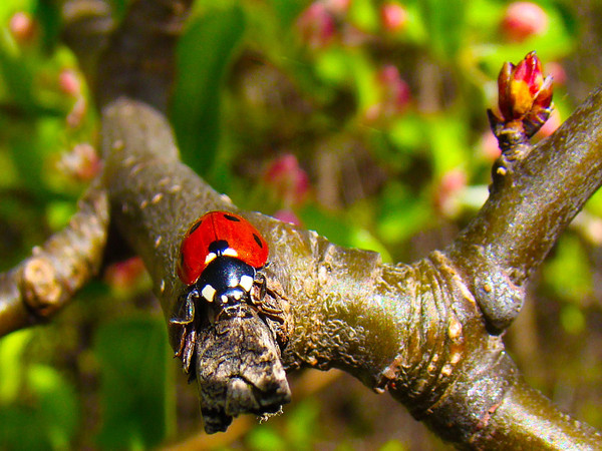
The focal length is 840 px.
* **the ladybug width, estimated:** 0.006 metres
* **camera proximity the green leaf at (204, 83) vs the bud on branch tip at (524, 94):** the bud on branch tip
